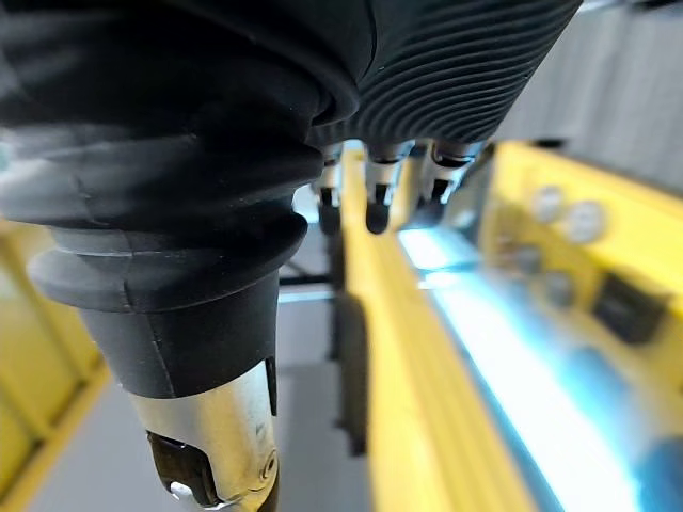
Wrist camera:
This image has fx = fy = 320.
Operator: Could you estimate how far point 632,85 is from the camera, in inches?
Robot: Approximately 28 inches.
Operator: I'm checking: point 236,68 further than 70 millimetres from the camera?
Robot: no
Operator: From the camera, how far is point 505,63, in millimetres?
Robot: 62 millimetres.
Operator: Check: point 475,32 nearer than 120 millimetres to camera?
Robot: yes
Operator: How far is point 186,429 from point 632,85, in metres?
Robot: approx 1.05 metres
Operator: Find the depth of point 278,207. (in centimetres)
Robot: 7 centimetres, roughly.
